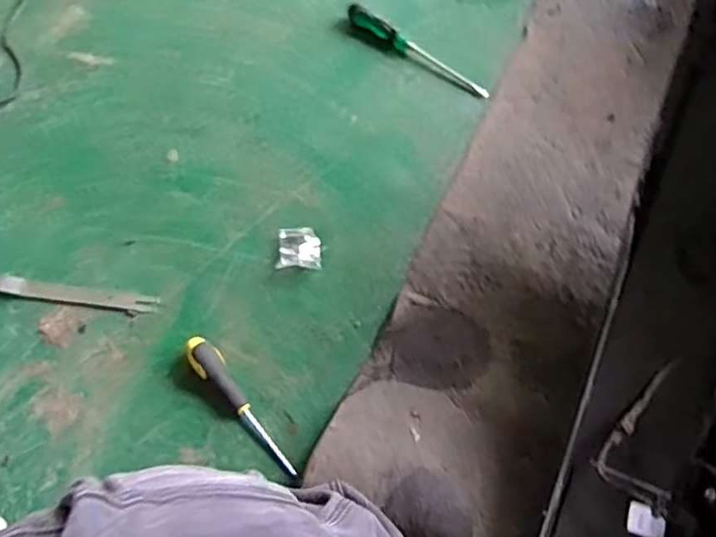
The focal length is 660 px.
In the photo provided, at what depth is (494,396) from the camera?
2.592 ft

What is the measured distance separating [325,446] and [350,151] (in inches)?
16.79

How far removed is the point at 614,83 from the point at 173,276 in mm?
702

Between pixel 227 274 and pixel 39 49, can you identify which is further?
pixel 39 49

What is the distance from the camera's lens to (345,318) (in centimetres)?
84.9

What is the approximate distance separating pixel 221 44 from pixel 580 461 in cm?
80.0

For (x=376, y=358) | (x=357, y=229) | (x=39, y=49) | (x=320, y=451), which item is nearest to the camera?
(x=320, y=451)

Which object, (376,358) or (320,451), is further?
(376,358)

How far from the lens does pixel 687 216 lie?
79.1 centimetres

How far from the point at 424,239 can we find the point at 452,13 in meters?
0.42

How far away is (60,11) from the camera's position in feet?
3.57

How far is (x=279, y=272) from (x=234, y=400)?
18.2 cm

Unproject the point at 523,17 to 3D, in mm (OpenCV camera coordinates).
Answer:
(267, -403, 1052)

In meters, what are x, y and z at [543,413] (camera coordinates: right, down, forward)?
(0.221, 0.173, 0.778)

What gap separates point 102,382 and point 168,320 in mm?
108

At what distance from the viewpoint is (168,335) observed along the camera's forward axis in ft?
2.77

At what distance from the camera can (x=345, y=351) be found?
2.728 feet

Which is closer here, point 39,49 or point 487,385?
point 487,385

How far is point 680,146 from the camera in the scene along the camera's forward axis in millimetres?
760

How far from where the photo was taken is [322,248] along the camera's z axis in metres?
0.89

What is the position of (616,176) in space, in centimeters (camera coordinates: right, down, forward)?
(36.2, -12.9, 91.4)

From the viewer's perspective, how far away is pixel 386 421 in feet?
2.51

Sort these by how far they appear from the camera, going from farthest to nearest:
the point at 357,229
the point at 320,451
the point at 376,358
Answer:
the point at 357,229 → the point at 376,358 → the point at 320,451
